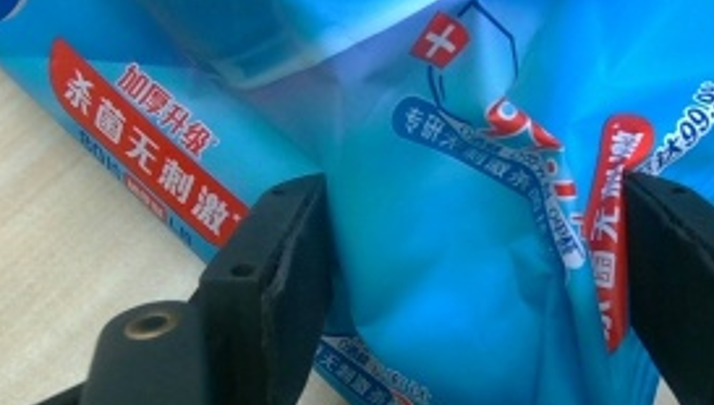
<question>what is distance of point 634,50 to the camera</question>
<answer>Somewhere near 9.4 cm.</answer>
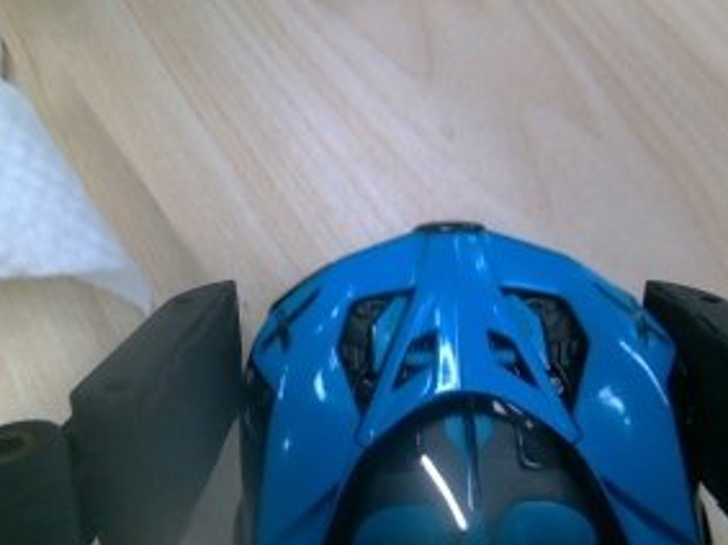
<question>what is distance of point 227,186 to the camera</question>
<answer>Somewhere near 11.9 cm.</answer>
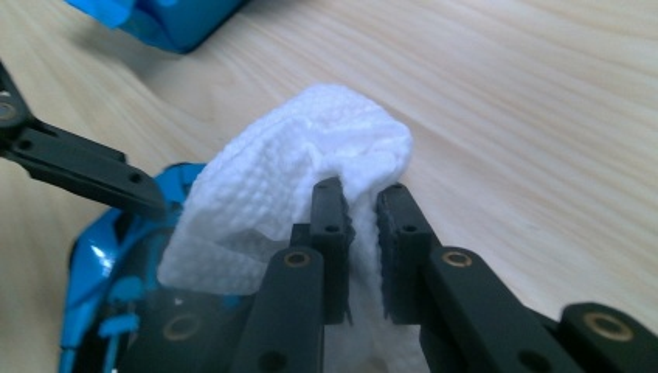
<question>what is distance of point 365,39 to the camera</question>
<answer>Somewhere near 16.1 cm.</answer>
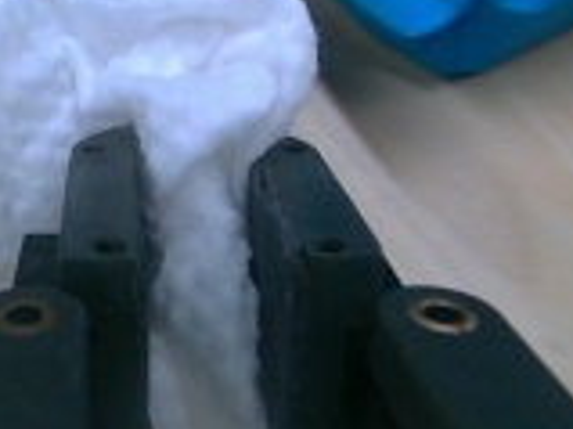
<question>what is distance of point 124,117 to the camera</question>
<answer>Somewhere near 8.1 cm.</answer>
